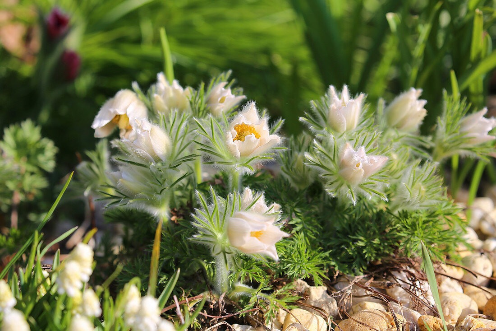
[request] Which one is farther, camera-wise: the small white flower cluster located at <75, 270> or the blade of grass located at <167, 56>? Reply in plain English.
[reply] The blade of grass is more distant.
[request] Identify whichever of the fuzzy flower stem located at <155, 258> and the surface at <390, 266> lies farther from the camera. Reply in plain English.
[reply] The surface at <390, 266> lies farther out.
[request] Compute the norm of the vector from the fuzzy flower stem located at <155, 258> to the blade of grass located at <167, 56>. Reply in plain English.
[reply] It's about 258 millimetres.
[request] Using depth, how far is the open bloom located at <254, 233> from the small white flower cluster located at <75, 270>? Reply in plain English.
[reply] It's about 125 millimetres.
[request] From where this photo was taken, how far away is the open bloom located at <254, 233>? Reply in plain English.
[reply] I'd estimate 375 millimetres.
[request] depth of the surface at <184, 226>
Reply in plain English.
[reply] Somewhere near 437 millimetres.
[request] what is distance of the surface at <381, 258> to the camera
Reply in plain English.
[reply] 466 millimetres, roughly.
